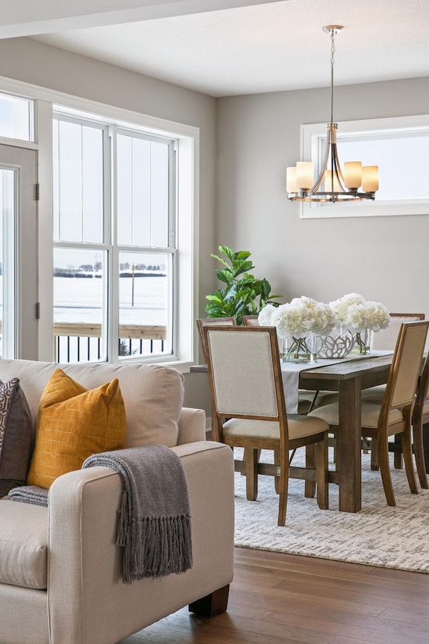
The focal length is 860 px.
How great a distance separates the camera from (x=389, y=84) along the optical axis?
6741 millimetres

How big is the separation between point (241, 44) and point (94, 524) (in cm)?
403

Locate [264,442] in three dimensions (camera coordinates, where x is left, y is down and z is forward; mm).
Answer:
(-257, 622, 4447)

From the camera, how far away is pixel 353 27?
17.3ft

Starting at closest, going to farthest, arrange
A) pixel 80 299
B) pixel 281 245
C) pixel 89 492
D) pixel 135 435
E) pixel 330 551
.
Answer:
pixel 89 492 → pixel 135 435 → pixel 330 551 → pixel 80 299 → pixel 281 245

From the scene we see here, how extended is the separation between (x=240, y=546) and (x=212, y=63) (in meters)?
3.64

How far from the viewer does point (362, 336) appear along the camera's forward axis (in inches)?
219

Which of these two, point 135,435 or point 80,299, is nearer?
point 135,435

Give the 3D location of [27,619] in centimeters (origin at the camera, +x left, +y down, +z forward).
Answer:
(55, 87, 253)

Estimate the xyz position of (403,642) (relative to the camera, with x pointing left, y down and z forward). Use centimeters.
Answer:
(-64, 108, 291)

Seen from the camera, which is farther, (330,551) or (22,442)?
(330,551)

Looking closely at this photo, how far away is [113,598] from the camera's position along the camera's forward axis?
2.58m

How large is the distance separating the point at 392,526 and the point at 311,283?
10.3 feet

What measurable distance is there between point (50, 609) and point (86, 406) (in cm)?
67

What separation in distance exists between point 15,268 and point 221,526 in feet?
9.02

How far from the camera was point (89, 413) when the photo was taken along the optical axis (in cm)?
286

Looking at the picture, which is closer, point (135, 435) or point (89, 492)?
point (89, 492)

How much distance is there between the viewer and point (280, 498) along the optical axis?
4348 millimetres

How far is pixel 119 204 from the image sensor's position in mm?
6552

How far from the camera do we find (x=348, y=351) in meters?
5.22

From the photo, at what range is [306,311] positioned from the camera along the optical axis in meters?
4.75

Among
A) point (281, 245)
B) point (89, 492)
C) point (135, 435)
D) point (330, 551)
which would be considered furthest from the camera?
point (281, 245)

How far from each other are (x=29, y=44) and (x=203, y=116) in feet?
7.15
